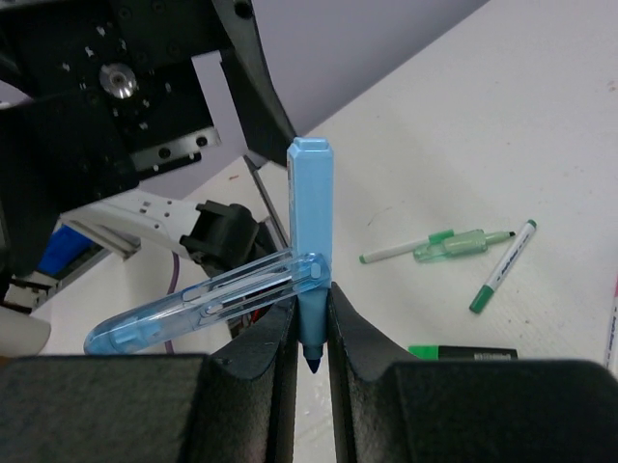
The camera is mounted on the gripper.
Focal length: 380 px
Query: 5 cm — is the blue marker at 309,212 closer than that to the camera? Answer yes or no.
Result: no
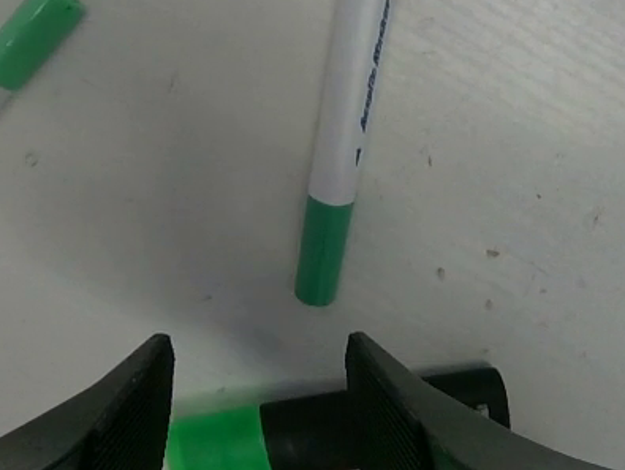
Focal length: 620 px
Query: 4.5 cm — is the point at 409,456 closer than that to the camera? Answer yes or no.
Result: no
